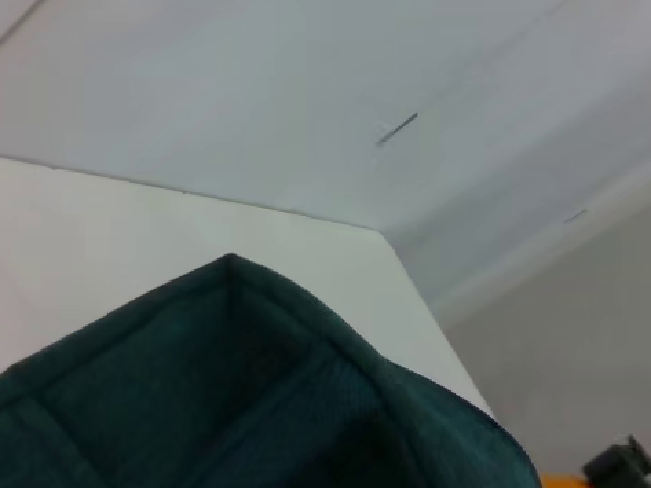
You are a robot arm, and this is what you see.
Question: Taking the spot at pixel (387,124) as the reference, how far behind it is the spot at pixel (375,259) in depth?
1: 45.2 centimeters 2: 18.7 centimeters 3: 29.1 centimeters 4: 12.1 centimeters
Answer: 2

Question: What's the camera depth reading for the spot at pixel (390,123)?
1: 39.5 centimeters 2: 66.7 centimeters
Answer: 2

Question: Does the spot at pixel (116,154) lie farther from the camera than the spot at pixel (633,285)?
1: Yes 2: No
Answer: 2

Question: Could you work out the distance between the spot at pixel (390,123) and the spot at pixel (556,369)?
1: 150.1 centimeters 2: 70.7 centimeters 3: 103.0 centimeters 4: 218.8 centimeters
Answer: 3

